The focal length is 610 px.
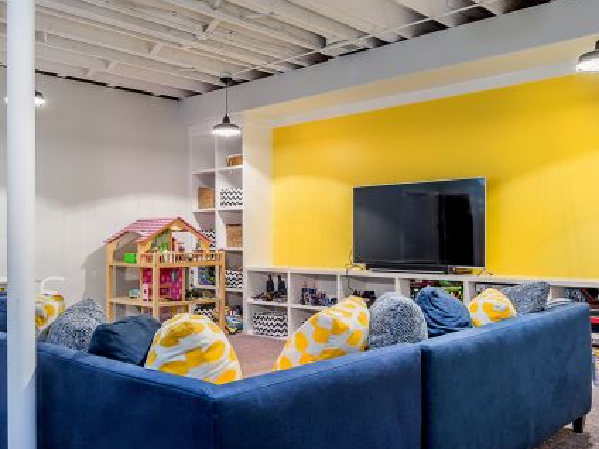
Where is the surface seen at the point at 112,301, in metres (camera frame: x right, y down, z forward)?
(-1.92, 0.79, 6.17)

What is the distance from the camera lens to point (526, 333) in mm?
2758

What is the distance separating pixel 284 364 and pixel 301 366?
10.3 inches

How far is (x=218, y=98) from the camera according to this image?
22.1ft

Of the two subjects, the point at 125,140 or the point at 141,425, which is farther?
the point at 125,140

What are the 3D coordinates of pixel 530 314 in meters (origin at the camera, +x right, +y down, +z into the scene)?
(1.15, 0.45, 3.08)

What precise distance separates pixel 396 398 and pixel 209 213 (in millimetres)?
5478

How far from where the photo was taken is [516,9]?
4.58 m

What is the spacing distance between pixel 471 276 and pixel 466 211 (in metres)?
0.54

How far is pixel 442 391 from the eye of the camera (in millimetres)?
2260

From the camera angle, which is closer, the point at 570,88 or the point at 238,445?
the point at 238,445

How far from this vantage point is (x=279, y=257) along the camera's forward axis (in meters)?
6.81

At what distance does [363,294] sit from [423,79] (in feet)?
6.65

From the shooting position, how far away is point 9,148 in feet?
7.04

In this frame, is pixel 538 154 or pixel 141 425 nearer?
pixel 141 425

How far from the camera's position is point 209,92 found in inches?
269

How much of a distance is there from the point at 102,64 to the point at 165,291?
7.54 feet

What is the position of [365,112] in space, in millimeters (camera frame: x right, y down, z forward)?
(658, -1128, 6088)

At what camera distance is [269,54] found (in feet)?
17.8

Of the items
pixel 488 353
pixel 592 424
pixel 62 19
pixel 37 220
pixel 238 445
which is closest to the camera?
pixel 238 445

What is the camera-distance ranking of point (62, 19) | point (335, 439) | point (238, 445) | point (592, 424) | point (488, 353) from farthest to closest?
point (62, 19) → point (592, 424) → point (488, 353) → point (335, 439) → point (238, 445)

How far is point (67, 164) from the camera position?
629cm

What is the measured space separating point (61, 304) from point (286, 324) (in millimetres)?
3565
